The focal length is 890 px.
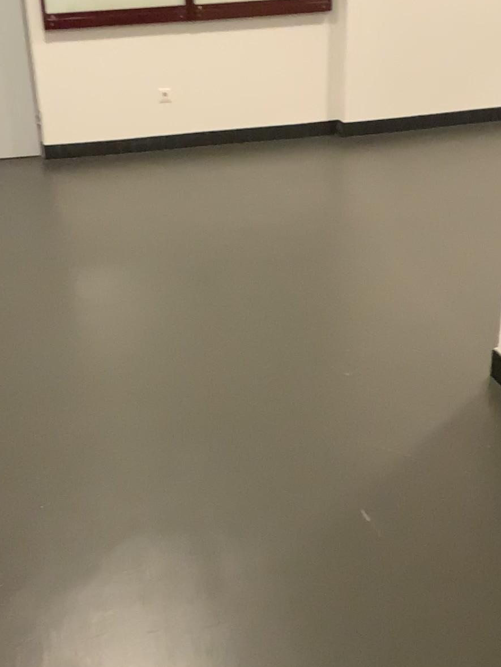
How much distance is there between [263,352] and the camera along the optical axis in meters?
3.13

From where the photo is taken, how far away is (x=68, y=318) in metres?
3.46

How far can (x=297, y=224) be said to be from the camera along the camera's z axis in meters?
4.40

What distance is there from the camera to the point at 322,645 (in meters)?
1.88

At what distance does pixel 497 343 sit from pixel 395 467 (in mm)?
600

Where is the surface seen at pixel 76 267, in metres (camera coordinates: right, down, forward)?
(-0.78, -0.30, 3.98)

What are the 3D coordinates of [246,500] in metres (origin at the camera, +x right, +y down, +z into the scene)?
(-0.01, 0.44, 2.35)

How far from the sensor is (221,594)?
6.65 ft

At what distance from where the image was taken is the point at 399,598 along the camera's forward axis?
6.56ft

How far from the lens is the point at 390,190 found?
16.1ft

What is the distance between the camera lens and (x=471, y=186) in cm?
493

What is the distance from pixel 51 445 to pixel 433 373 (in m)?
1.25

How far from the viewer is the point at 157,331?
3.32m

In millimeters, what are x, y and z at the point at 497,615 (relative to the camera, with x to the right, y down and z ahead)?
(529, 606, 1950)

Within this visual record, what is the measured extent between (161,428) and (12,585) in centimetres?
75
